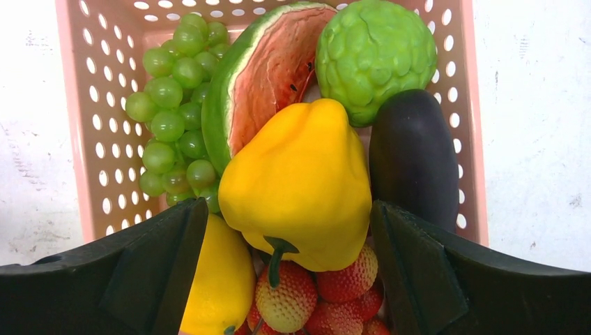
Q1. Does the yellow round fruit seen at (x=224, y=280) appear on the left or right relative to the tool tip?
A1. Left.

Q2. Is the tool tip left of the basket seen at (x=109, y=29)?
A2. Nope.

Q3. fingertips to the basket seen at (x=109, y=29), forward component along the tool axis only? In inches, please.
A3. 3.7 inches.

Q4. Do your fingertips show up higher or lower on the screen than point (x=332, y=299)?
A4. Higher.

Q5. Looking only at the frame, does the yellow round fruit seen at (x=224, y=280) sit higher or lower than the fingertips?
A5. Lower.

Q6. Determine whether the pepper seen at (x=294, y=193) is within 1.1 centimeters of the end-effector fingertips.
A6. Nope.

